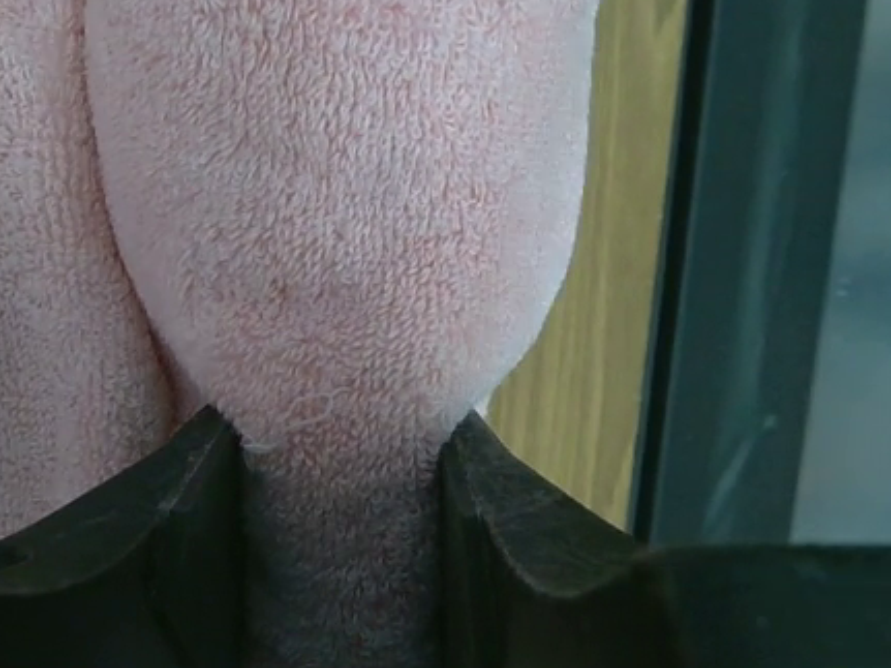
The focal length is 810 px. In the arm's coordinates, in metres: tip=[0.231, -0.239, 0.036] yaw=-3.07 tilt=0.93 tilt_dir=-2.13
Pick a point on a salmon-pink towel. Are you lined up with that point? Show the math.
Salmon-pink towel: pixel (236, 147)
Spot straight below the gripper: (261, 371)
Error right in the image ≈ -0.028 m
Error up in the image ≈ 0.045 m
Image right, in the arm's axes = (cos(yaw), sin(yaw)) = (cos(-3.07), sin(-3.07)) = (-0.997, -0.072)
Image up, in the arm's axes = (-sin(yaw), cos(yaw)) = (0.072, -0.997)
Move = error right * image right + error up * image up = -0.028 * (-0.997, -0.072) + 0.045 * (0.072, -0.997) = (0.031, -0.043) m
New position = tip + move = (0.231, -0.239) + (0.031, -0.043) = (0.262, -0.282) m
Distance to move = sqrt(0.031^2 + (-0.043)^2) = 0.053 m
Lined up (within 0.02 m)? 0.053 >= 0.02, so no
